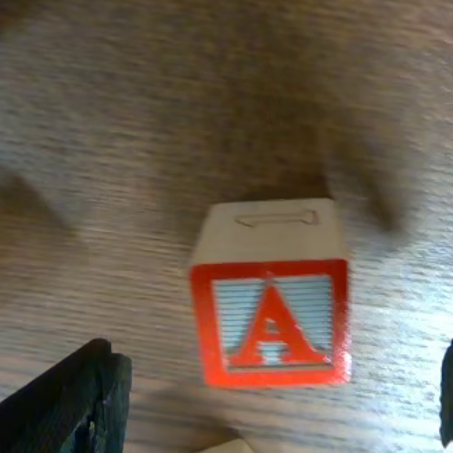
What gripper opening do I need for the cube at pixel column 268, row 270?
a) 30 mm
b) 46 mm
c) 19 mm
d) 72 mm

a

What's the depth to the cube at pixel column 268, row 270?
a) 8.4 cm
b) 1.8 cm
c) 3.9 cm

a

